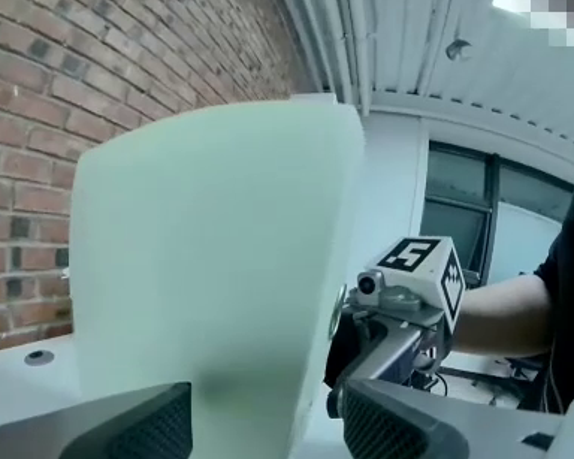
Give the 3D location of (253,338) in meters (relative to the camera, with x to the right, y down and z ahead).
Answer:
(-0.012, 0.039, 0.075)

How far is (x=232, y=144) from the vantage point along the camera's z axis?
86 millimetres

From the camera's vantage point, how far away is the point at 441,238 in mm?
206

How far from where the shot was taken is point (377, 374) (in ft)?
0.40

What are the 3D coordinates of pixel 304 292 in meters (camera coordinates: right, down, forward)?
(0.006, 0.021, 0.073)

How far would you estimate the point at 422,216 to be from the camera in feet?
7.14

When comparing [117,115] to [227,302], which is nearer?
[227,302]

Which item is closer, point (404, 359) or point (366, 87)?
point (404, 359)

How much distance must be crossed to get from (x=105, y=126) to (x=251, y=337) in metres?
0.62

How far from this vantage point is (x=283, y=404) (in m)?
0.07

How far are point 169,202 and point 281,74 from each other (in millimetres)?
1550

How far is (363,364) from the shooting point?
0.438ft

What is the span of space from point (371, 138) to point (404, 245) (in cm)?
249.8

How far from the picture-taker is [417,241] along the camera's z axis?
0.23 metres

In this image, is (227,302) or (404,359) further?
(404,359)

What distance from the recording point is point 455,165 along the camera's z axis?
238.5 cm

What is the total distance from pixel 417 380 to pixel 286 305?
198 mm

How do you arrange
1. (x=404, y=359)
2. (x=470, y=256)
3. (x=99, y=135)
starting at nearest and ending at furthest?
(x=404, y=359), (x=99, y=135), (x=470, y=256)

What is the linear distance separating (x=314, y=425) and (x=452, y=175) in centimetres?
298.3

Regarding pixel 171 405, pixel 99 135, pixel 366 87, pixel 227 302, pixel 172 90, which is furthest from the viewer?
pixel 366 87

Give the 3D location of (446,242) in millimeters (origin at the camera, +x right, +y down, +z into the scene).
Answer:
(152, 8, 194)

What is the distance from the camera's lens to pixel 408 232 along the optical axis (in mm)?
2173

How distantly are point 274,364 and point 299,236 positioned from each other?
47 mm
